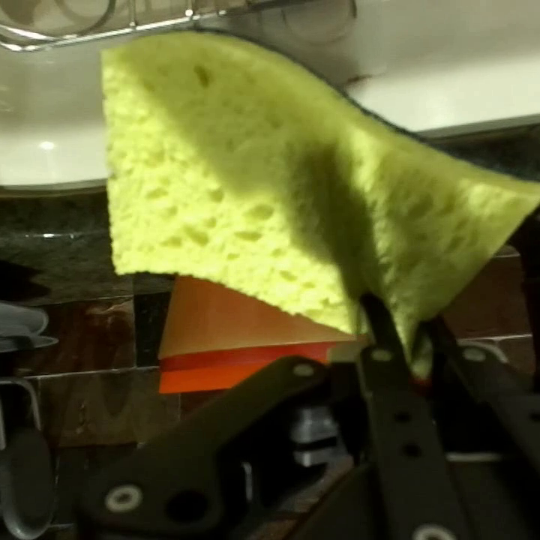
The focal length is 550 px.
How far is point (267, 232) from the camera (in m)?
0.157
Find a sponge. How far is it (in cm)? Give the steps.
Location: (283, 199)
Edges: (276, 306), (333, 89)
Size in pixels = √((333 - 276)² + (306 - 89)²) = 224 px
Real size ≈ 6.4 cm
Depth = focal length × real size / size in pixels = 550 × 6.4 / 224 = 15.7 cm
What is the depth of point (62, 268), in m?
0.279
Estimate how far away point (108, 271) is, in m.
0.293
